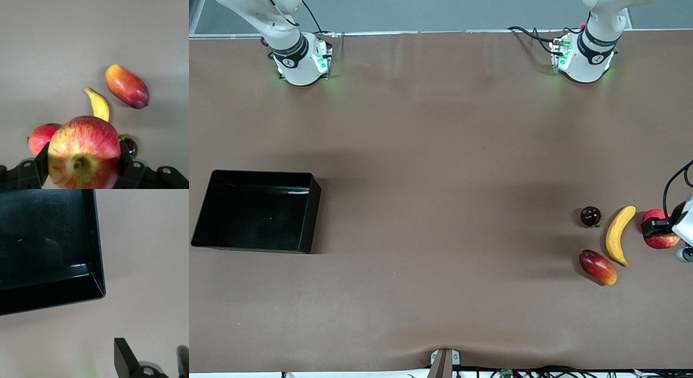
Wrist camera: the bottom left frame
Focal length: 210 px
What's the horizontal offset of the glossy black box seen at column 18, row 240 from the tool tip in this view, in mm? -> left by 96 millimetres
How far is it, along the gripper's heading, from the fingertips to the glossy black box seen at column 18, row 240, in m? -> 0.309 metres
